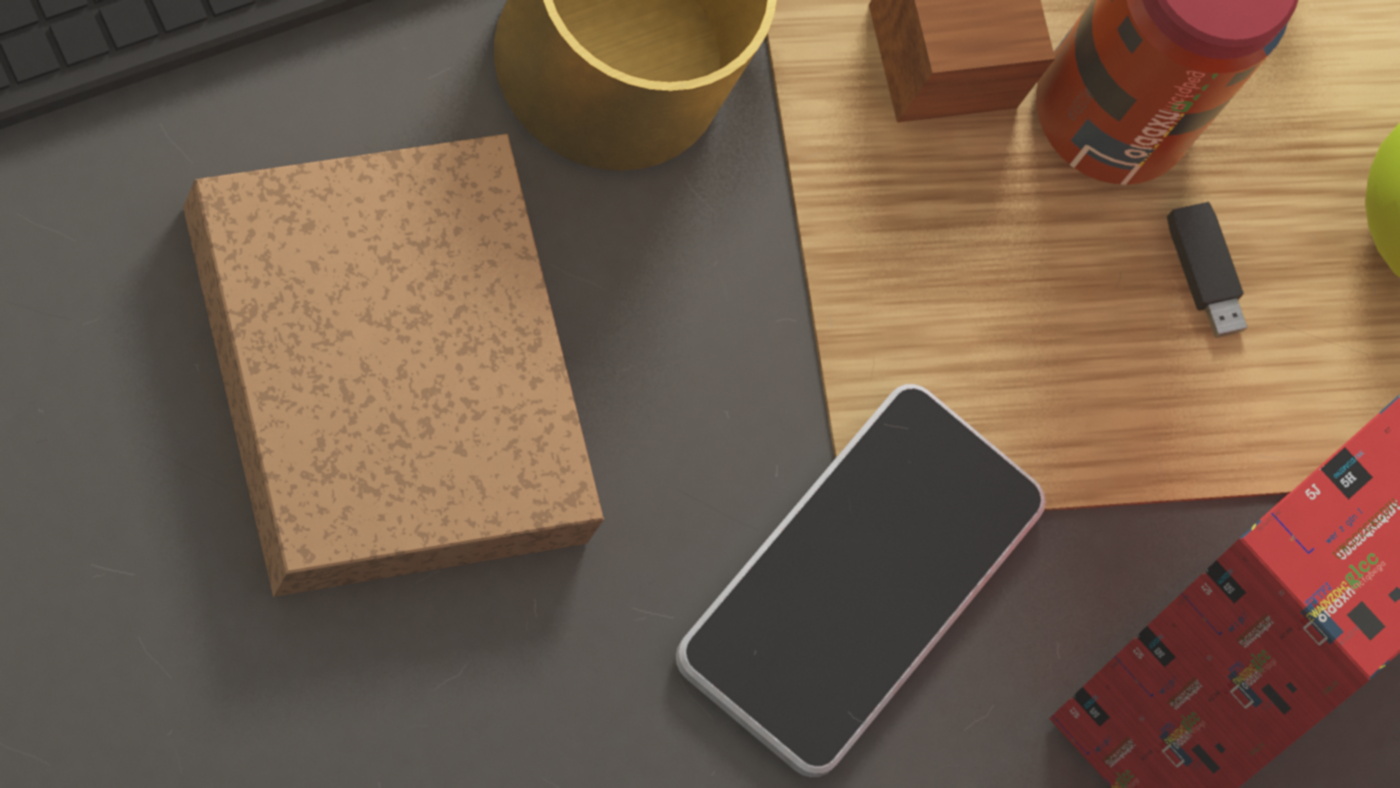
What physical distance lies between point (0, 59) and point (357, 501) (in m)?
0.203

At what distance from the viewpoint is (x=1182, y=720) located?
1.883 metres

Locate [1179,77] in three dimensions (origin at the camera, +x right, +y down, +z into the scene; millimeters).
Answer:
(169, -111, 1943)

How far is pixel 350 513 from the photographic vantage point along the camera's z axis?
189.8 centimetres

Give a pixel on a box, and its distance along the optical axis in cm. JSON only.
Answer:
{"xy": [391, 364], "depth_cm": 192.0}

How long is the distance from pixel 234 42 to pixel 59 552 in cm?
19.9

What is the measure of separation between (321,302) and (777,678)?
0.206m

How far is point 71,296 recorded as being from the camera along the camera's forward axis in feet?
6.333

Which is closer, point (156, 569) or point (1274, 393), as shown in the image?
point (156, 569)

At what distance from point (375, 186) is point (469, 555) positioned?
0.135 metres

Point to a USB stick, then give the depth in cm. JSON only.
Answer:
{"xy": [1208, 267], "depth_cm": 202.8}

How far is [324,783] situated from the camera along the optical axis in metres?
1.893

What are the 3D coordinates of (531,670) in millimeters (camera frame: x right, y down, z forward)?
(-59, 96, 1925)

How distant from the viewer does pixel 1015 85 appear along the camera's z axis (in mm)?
2016

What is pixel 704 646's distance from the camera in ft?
6.336

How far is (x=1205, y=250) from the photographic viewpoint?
2030mm

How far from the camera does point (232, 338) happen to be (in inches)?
75.18
